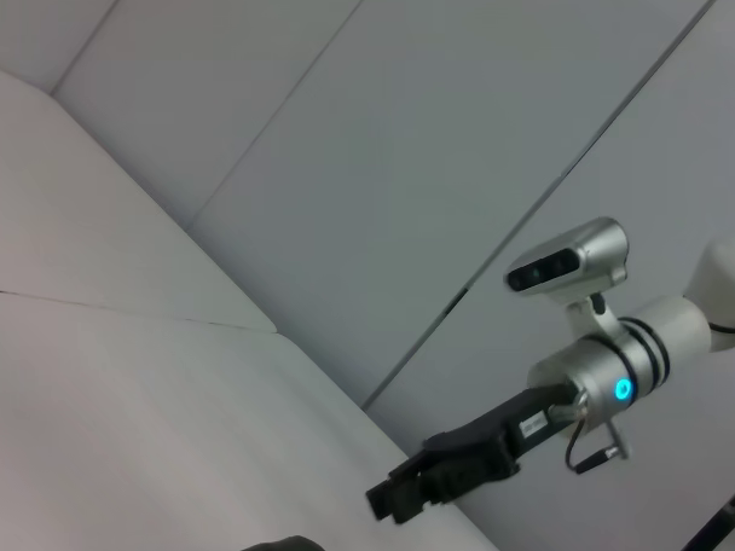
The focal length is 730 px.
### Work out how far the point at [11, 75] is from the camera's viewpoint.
111.9 centimeters

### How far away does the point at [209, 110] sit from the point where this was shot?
108.5 centimeters

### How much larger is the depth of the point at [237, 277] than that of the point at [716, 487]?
22.3 centimeters

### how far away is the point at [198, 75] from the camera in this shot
109.7 centimeters

